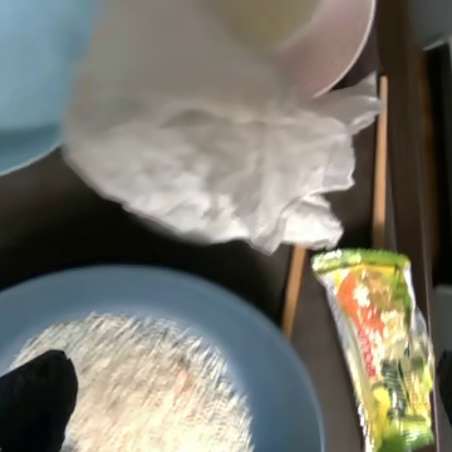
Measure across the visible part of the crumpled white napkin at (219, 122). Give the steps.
Physical span ≈ 9.3 cm
Endpoints: (179, 236), (247, 46)
Span in pixels = √((247 − 179)² + (236 − 46)²) = 202 px
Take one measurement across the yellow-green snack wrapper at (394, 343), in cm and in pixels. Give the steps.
Physical span ≈ 5.1 cm
Endpoints: (345, 358), (427, 334)
Span in pixels = √((427 − 345)² + (358 − 334)²) = 85 px
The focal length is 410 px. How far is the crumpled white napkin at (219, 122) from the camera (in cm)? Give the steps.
Distance from the camera = focal length × physical span ÷ span in pixels = 410 × 9.3 ÷ 202 = 18.9 cm
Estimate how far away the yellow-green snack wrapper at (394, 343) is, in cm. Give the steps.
Distance from the camera = focal length × physical span ÷ span in pixels = 410 × 5.1 ÷ 85 = 24.6 cm
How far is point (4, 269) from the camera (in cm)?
20.7
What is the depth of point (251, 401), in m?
0.237
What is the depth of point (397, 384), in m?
0.252
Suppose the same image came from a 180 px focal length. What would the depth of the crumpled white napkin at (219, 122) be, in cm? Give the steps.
Distance from the camera = focal length × physical span ÷ span in pixels = 180 × 9.3 ÷ 202 = 8.3 cm
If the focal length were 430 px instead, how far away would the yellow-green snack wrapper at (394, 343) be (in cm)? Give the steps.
Distance from the camera = focal length × physical span ÷ span in pixels = 430 × 5.1 ÷ 85 = 25.8 cm
